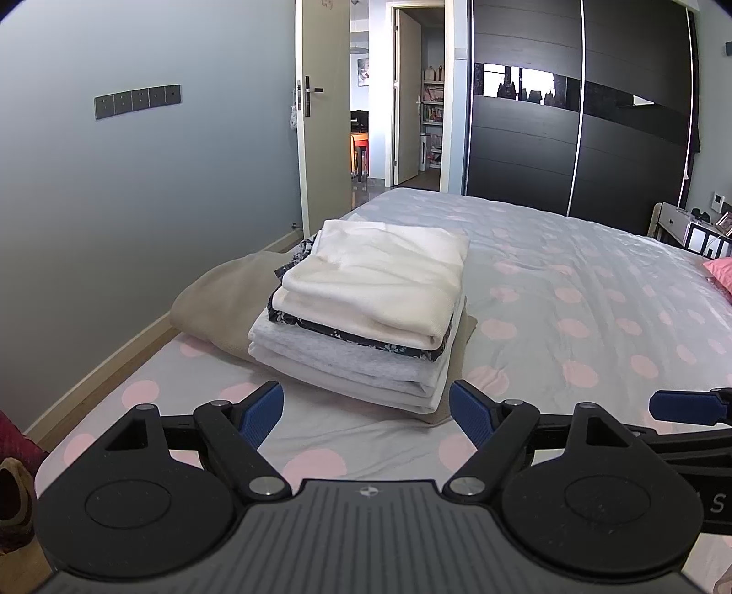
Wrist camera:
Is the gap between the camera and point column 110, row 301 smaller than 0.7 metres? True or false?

false

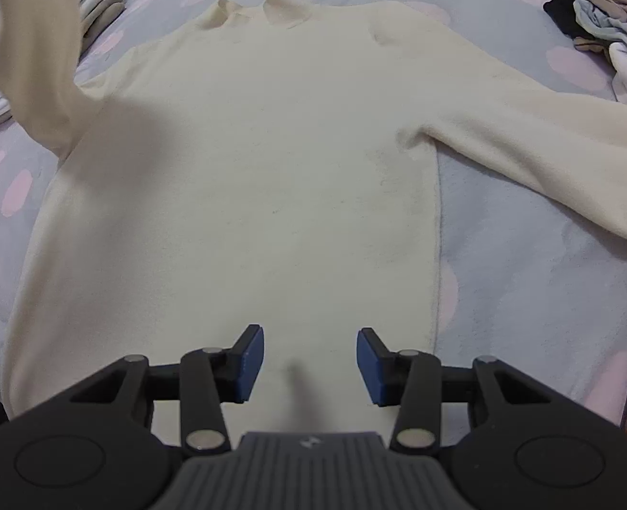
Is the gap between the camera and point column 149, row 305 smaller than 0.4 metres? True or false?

true

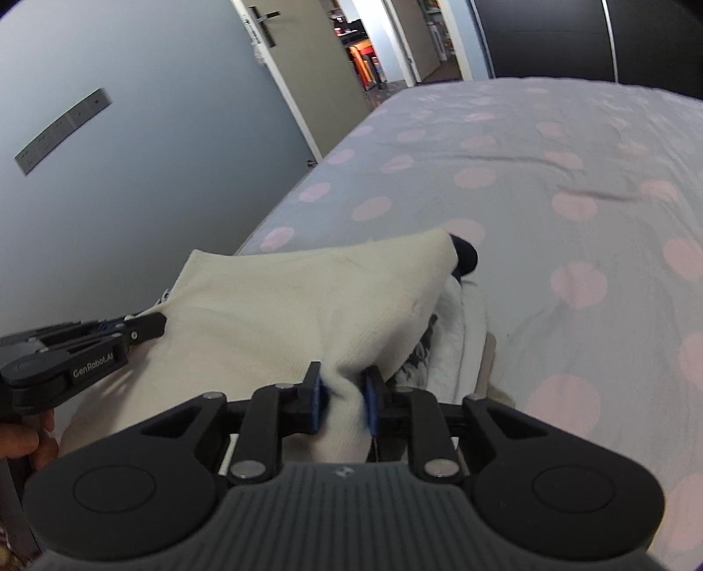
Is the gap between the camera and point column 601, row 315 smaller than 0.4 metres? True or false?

true

